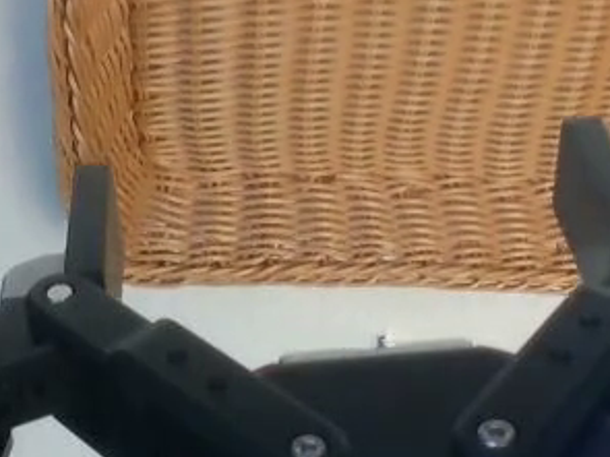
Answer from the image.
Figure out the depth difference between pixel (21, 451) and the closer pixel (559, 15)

Depth difference is 196 mm.

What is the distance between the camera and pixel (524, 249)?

Roughly 647 mm.

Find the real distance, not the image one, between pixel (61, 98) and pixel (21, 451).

About 332 mm, straight-line.

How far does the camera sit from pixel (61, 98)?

Estimated at 540 mm.

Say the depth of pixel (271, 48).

Maybe 591 mm.

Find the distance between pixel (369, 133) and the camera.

It's roughly 629 mm from the lens.

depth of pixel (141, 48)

About 585 mm.

